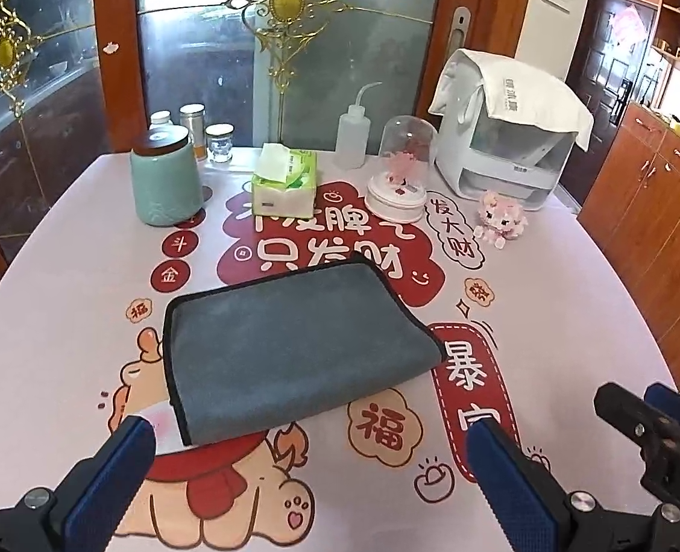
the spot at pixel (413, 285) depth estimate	52 centimetres.
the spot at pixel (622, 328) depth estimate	54 centimetres.
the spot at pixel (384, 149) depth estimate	58 centimetres.
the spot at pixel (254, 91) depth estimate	73 centimetres.
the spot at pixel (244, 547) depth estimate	25 centimetres.
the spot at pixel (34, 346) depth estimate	35 centimetres.
